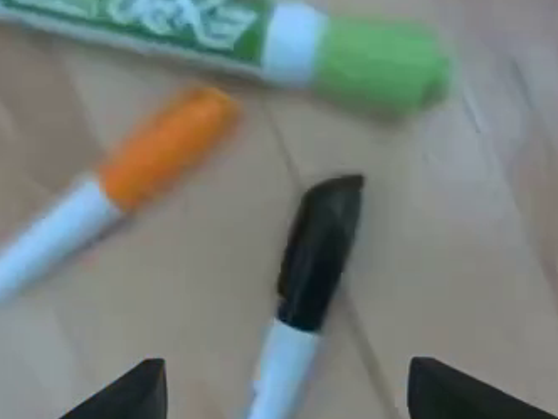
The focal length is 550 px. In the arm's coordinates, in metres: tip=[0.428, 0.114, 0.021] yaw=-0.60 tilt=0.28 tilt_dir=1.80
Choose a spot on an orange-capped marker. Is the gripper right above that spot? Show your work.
Orange-capped marker: at (108, 189)
Going straight down, the gripper lands at: (299, 343)
Offset right in the image ≈ -0.048 m
Offset up in the image ≈ 0.036 m
Image right, in the arm's axes = (cos(yaw), sin(yaw)) = (cos(-0.60), sin(-0.60)) = (0.825, -0.565)
Image up, in the arm's axes = (-sin(yaw), cos(yaw)) = (0.565, 0.825)
Move = offset right × image right + offset up × image up = -0.048 × (0.825, -0.565) + 0.036 × (0.565, 0.825) = (-0.019, 0.057) m
Target = tip + move = (0.428, 0.114) + (-0.019, 0.057) = (0.409, 0.171) m
Length of the move = √((-0.019)² + 0.057²) = 0.060 m
Lined up (within 0.02 m)? 0.060 ≥ 0.02, so no
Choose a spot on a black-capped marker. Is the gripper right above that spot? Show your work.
Black-capped marker: at (294, 320)
Going straight down, the gripper lands at: (299, 343)
Offset right in the image ≈ -0.001 m
Offset up in the image ≈ 0.005 m
Image right, in the arm's axes = (cos(yaw), sin(yaw)) = (cos(-0.60), sin(-0.60)) = (0.825, -0.565)
Image up, in the arm's axes = (-sin(yaw), cos(yaw)) = (0.565, 0.825)
Move = offset right × image right + offset up × image up = -0.001 × (0.825, -0.565) + 0.005 × (0.565, 0.825) = (0.002, 0.005) m
Target = tip + move = (0.428, 0.114) + (0.002, 0.005) = (0.430, 0.119) m
Length of the move = √(0.002² + 0.005²) = 0.005 m
Lined up (within 0.02 m)? 0.005 < 0.02, so yes
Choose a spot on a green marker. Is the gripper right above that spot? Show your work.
Green marker: at (199, 24)
Going straight down, the gripper lands at: (299, 343)
Offset right in the image ≈ -0.022 m
Offset up in the image ≈ 0.072 m
Image right, in the arm's axes = (cos(yaw), sin(yaw)) = (cos(-0.60), sin(-0.60)) = (0.825, -0.565)
Image up, in the arm's axes = (-sin(yaw), cos(yaw)) = (0.565, 0.825)
Move = offset right × image right + offset up × image up = -0.022 × (0.825, -0.565) + 0.072 × (0.565, 0.825) = (0.023, 0.072) m
Target = tip + move = (0.428, 0.114) + (0.023, 0.072) = (0.451, 0.186) m
Length of the move = √(0.023² + 0.072²) = 0.076 m
Lined up (within 0.02 m)? 0.076 ≥ 0.02, so no
